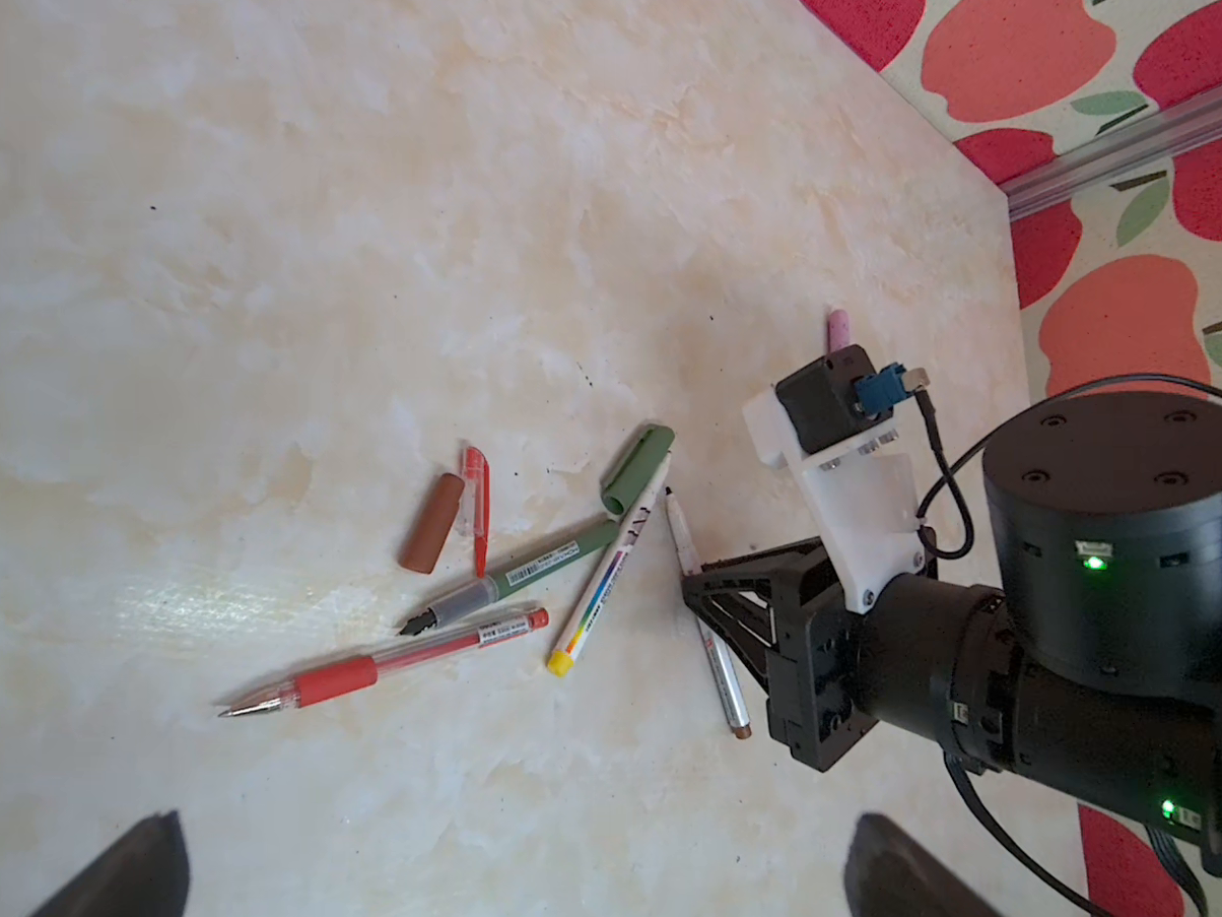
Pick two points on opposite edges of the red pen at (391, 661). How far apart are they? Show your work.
Real size ≈ 13.7 cm
Edges: (220, 716), (547, 613)
Size in the image = sqrt((547 - 220)^2 + (716 - 613)^2) = 343 px
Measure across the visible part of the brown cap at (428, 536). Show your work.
Real size ≈ 4.1 cm
Edges: (412, 570), (457, 476)
Size in the image = sqrt((457 - 412)^2 + (570 - 476)^2) = 104 px
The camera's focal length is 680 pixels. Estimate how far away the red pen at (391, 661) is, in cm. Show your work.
Depth = focal length * real size / size in the image = 680 * 13.7 / 343 = 27.2 cm
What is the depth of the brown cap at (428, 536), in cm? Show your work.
Depth = focal length * real size / size in the image = 680 * 4.1 / 104 = 26.8 cm
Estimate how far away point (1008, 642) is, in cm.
23.8
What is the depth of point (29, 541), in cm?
20.9
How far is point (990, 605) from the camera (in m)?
0.25
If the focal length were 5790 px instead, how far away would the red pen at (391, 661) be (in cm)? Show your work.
Depth = focal length * real size / size in the image = 5790 * 13.7 / 343 = 231.3 cm
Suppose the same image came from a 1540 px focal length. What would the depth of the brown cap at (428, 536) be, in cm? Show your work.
Depth = focal length * real size / size in the image = 1540 * 4.1 / 104 = 60.7 cm
